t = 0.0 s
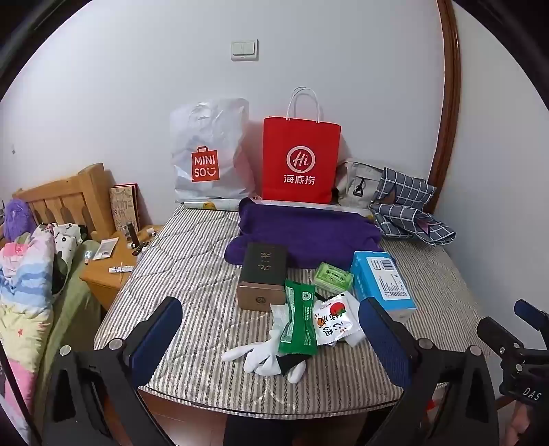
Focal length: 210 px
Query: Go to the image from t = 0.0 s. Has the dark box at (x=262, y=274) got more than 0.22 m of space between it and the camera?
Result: Yes
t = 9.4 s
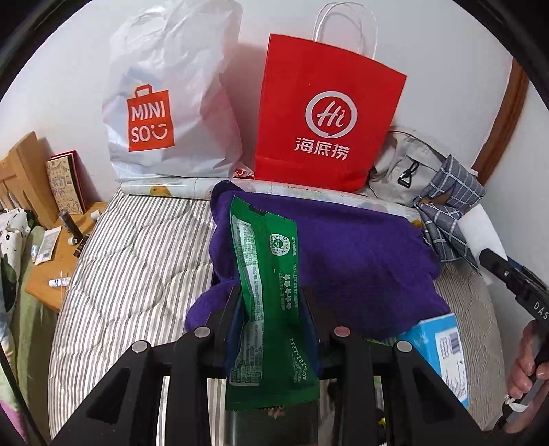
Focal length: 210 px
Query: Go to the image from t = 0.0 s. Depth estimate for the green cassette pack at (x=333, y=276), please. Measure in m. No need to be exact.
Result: Close to 0.40 m.
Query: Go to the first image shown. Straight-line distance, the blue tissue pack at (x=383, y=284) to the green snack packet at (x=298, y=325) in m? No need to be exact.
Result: Looks like 0.18 m.
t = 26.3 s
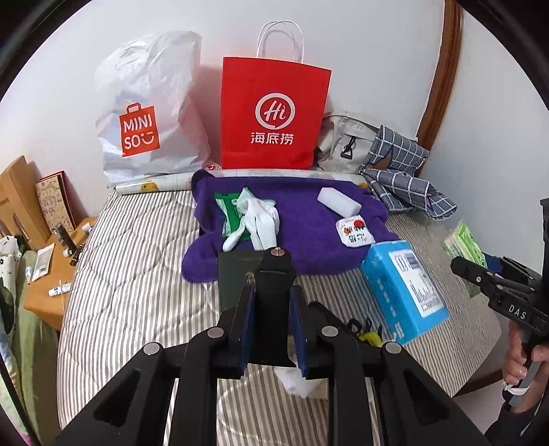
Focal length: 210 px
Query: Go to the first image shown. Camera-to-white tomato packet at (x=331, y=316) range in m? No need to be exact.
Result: 0.28 m or so.
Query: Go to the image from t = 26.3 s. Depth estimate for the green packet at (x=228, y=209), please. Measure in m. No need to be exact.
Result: That's 0.37 m.
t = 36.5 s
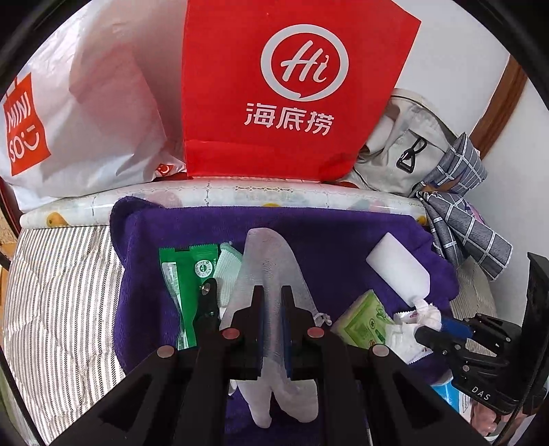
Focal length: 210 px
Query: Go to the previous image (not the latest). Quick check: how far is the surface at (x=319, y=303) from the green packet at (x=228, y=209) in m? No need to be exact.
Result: Roughly 0.22 m.
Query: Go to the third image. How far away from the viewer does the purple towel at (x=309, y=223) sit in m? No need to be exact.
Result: Close to 0.38 m.
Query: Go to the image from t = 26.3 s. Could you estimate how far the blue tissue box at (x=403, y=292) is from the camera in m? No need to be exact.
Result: About 0.24 m from the camera.
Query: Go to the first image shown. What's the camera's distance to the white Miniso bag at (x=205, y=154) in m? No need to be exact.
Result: 0.55 m.
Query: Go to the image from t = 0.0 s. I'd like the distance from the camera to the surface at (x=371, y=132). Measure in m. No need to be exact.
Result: The camera is 0.63 m from the surface at (x=371, y=132).
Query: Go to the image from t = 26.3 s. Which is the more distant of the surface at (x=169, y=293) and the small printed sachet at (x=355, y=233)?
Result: It would be the small printed sachet at (x=355, y=233).
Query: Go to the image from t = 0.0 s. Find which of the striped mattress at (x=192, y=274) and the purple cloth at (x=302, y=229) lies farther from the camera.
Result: It's the purple cloth.
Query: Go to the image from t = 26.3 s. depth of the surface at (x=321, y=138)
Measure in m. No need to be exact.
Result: Depth: 0.49 m.
